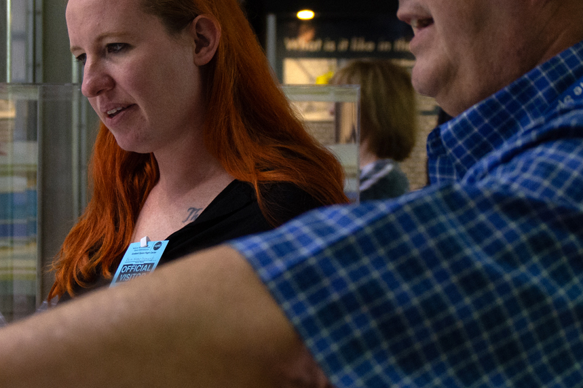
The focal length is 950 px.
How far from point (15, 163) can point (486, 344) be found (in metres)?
1.61

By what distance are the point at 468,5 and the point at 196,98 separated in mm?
691

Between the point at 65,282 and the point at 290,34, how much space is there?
3113 mm

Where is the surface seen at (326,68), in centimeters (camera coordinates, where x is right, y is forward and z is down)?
(16, 440, -58)

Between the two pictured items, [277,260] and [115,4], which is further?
[115,4]

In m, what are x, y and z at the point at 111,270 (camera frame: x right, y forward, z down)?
(-0.28, 1.49, 0.12)

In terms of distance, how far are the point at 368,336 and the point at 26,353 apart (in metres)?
0.17

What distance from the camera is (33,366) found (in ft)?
1.55

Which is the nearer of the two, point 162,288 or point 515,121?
point 162,288

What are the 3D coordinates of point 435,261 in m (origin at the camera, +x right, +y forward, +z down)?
(0.07, 0.51, 0.03)

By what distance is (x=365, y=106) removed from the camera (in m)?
3.35

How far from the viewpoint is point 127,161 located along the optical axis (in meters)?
1.58

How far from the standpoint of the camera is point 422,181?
14.1ft

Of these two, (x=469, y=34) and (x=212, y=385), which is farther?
(x=469, y=34)

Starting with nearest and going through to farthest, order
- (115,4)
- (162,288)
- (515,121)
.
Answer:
1. (162,288)
2. (515,121)
3. (115,4)

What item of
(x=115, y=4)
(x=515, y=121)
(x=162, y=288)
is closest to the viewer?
(x=162, y=288)

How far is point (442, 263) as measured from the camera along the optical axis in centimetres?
51

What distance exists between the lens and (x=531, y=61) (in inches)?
30.5

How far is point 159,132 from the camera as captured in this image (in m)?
1.39

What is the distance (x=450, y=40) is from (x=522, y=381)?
35cm

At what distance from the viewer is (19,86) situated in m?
1.92

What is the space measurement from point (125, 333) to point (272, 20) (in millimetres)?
4125

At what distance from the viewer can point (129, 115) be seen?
139 cm
